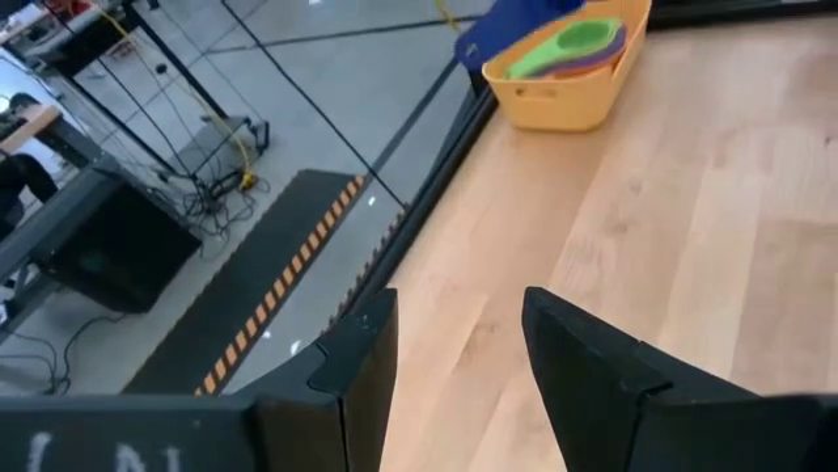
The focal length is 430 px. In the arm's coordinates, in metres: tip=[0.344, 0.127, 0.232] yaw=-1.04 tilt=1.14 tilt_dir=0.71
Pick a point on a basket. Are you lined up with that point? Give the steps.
Basket: at (545, 104)
Going straight down, the gripper lands: below the picture
Gap right in the picture ≈ 0.064 m
Gap up in the picture ≈ 0.361 m
Picture right, in the arm's axes = (cos(yaw), sin(yaw)) = (cos(-1.04), sin(-1.04)) = (0.506, -0.862)
Picture up, in the arm's axes = (-sin(yaw), cos(yaw)) = (0.862, 0.506)
Move = gap right · picture right + gap up · picture up = 0.064 · (0.506, -0.862) + 0.361 · (0.862, 0.506) = (0.344, 0.127) m
Target = tip + move = (0.344, 0.127) + (0.344, 0.127) = (0.688, 0.254) m
Distance to move = √(0.344² + 0.127²) = 0.367 m
Lined up (within 0.02 m)? 0.367 ≥ 0.02, so no
